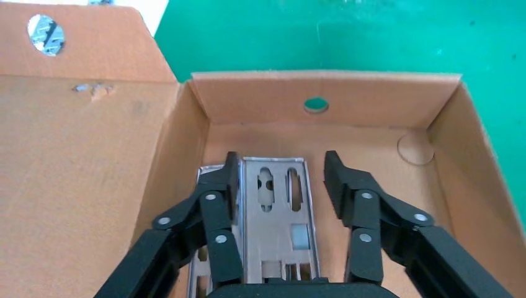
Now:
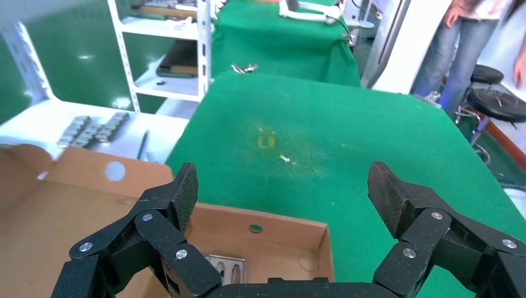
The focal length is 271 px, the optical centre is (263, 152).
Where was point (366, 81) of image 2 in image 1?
out of view
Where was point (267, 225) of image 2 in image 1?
[336, 96]
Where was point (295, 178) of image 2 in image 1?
[366, 22]
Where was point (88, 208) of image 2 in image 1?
[22, 107]
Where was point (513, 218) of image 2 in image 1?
out of view
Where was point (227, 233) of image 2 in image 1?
[268, 120]
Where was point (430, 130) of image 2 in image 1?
out of view
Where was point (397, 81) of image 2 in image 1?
out of view
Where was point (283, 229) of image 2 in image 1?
[368, 99]
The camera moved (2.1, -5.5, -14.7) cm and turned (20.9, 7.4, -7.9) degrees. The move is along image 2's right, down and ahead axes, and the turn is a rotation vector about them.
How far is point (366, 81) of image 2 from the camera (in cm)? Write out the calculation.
Match in image 1: out of view, so can't triangulate
Estimated depth ≈ 182.8 cm
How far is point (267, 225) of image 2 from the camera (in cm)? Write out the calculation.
Match in image 1: (336, 96)
Lens distortion: small
With the camera's turn undone = (336, 96) rotated by (-20.9, -7.4, 7.9) degrees = (299, 204)
Disparity in x = 299 − 267 = 32 px
Pixels from centre = 299 − 263 = 36 px
Depth = (focal length × move right − pixels from centre × move ahead) ÷ disparity = (271 × 2.1 − 36 × (-14.7)) ÷ 32 = (569.1 − (-529.2)) ÷ 32 = 1098.3 ÷ 32 = 34.3 cm
